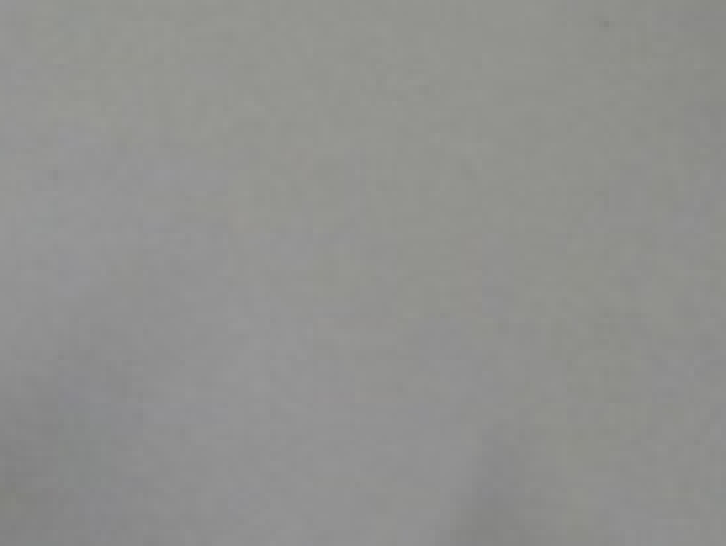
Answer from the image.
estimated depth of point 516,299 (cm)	18
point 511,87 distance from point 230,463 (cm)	10
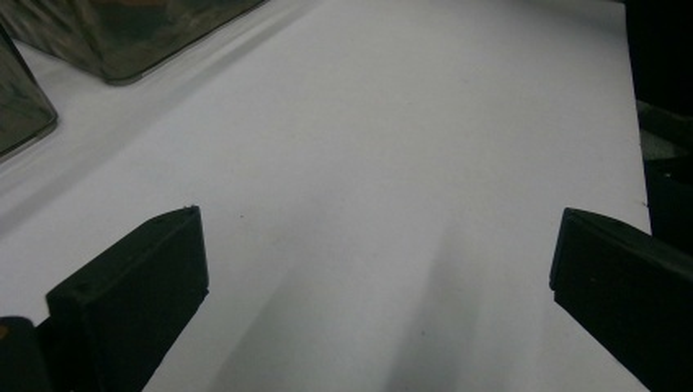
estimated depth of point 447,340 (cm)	12
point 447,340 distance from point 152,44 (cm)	20
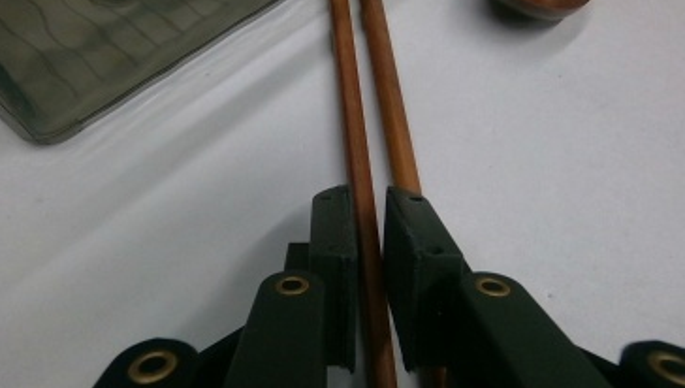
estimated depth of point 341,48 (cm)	14
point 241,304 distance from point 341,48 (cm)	9
